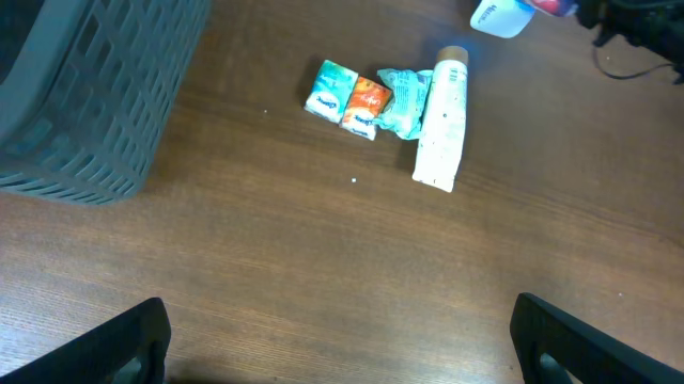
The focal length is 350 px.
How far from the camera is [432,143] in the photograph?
46.8cm

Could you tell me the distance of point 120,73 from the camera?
0.920ft

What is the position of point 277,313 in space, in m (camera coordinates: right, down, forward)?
(-0.079, 0.144, 0.416)

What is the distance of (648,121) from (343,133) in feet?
1.836

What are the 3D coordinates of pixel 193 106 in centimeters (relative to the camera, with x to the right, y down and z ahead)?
(-19.6, -11.4, 45.2)

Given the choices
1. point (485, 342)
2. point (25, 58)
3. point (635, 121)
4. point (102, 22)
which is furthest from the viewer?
point (635, 121)

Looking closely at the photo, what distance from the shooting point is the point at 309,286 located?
43.0cm

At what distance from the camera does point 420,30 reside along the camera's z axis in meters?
0.556

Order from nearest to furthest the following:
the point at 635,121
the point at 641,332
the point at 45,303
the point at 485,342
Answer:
the point at 45,303, the point at 485,342, the point at 641,332, the point at 635,121

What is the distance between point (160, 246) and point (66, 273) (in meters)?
0.099

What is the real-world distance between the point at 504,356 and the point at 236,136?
1.516 feet

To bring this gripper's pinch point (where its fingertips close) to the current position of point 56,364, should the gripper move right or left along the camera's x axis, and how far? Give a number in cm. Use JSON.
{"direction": "left", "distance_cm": 5.0}

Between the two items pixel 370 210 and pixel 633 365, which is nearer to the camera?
pixel 633 365

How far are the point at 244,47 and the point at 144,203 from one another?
25.0cm

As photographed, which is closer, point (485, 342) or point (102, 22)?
point (102, 22)

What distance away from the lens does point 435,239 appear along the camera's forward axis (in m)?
0.478

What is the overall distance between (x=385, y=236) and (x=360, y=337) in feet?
0.431

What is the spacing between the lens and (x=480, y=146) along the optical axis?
528mm

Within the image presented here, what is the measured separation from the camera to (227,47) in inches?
18.94

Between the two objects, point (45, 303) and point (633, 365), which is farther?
point (45, 303)

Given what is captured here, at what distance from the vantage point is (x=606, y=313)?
506 millimetres

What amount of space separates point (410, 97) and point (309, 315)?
1.021 ft

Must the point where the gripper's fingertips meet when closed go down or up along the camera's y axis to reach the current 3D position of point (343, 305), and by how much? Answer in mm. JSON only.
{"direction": "down", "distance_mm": 107}

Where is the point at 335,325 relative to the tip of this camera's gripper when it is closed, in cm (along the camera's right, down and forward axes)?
(-0.9, 13.0, 33.1)

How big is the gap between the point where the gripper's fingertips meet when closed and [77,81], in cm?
24.4

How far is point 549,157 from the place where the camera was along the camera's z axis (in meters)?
0.550

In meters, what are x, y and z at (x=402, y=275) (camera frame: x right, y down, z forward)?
(0.078, 0.109, 0.457)
